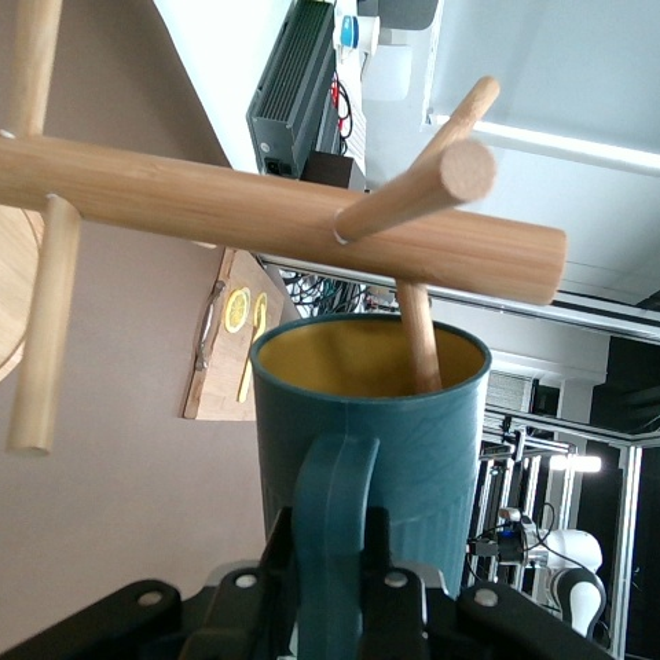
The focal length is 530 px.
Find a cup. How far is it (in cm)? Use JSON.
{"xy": [351, 443], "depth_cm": 14.0}
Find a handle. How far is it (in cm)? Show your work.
Position in the image: (332, 487)
Opposite edges: (295, 544), (362, 550)
Size in the image = √((362 - 295)² + (550 - 544)²) = 67 px
True size ≈ 1.7 cm
Depth = focal length × true size / size in the image = 530 × 1.7 / 67 = 13.4 cm
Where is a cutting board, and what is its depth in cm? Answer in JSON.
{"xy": [213, 392], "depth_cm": 71.2}
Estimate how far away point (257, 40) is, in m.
0.67
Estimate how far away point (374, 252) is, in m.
0.16
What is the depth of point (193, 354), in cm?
65.7
